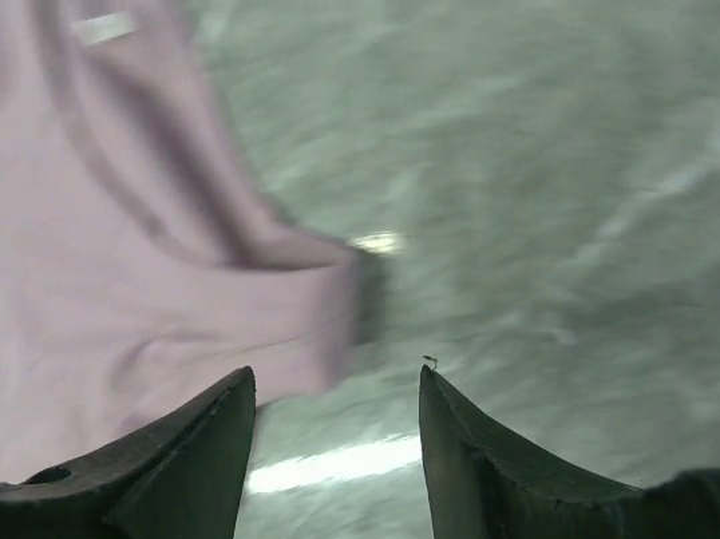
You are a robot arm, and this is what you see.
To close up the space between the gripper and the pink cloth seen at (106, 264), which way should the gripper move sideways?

left

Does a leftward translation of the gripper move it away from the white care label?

no

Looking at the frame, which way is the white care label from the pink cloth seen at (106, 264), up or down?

up

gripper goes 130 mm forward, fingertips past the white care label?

no

